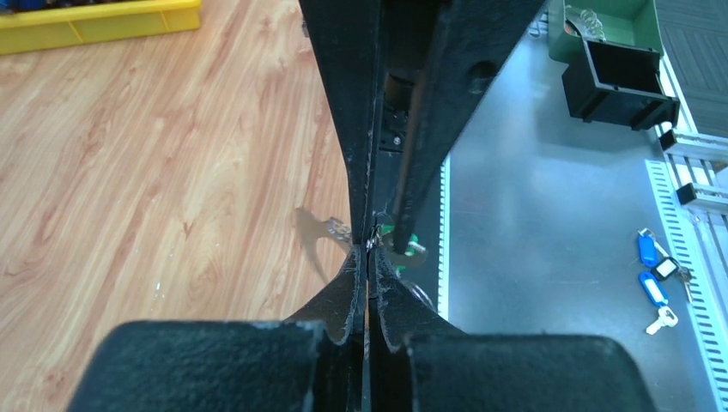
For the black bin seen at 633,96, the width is 7 inches.
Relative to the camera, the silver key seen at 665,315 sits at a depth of 19 inches.
